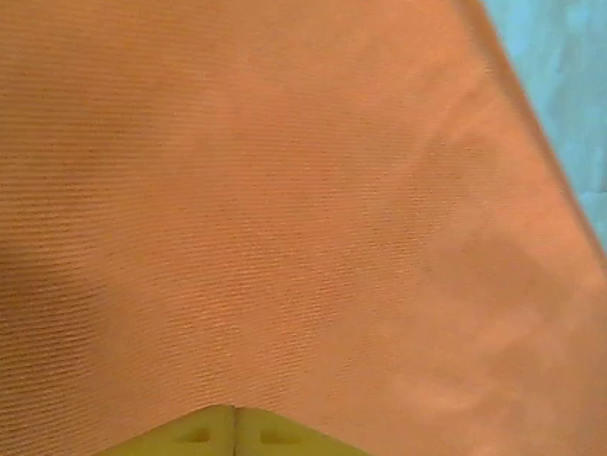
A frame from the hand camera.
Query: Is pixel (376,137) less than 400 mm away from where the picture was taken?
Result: yes
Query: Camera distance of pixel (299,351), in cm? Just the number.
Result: 17.9
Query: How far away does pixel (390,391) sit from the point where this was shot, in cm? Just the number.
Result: 22.1
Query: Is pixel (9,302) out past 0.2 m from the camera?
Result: no
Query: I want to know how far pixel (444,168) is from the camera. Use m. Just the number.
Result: 0.221
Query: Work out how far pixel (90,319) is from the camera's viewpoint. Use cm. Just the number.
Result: 12.5
